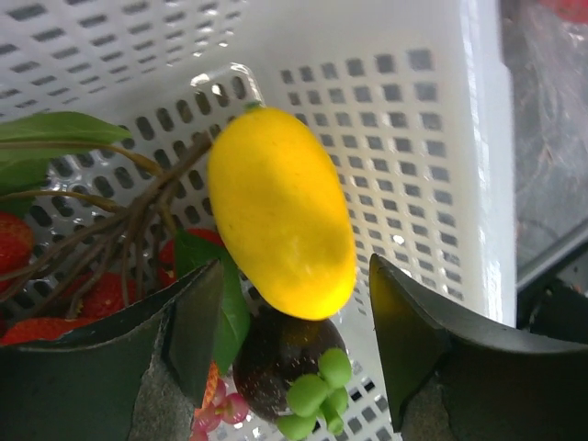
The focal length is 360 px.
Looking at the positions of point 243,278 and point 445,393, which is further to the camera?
point 243,278

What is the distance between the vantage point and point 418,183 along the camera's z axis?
0.142 m

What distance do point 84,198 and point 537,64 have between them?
30.9 cm

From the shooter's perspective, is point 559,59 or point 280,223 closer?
point 280,223

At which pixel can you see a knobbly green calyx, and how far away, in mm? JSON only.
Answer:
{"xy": [312, 395], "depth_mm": 173}

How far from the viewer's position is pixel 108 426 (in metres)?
0.065

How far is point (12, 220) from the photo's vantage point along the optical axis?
0.133 meters

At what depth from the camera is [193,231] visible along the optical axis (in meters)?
0.162

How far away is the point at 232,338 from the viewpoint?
0.167 m

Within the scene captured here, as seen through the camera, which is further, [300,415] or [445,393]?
[300,415]

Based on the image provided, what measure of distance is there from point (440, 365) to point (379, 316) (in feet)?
0.185

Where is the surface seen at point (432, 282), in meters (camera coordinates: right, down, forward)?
(0.063, 0.029, 0.171)

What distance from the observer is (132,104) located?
154mm

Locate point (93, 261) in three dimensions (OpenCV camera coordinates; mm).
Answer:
(-86, 17, 149)

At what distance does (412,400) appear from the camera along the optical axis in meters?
0.094

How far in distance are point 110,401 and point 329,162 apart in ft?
0.357

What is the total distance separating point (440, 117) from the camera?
11.7 cm

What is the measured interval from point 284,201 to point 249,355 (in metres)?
0.099
